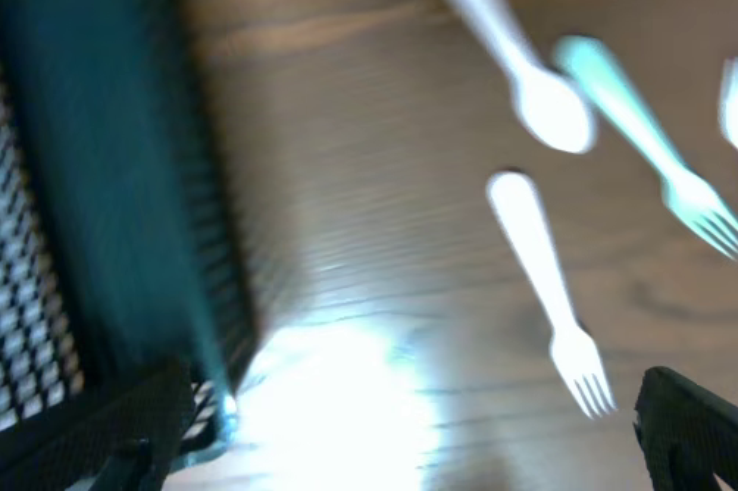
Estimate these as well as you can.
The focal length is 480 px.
<question>In a selfie-style mirrored version of this photo, is the white handle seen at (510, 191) on the left side? Format: JSON</question>
<answer>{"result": "yes"}</answer>
<question>Is the white handle lost if only the left half of the frame is kept? Format: JSON</question>
<answer>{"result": "yes"}</answer>
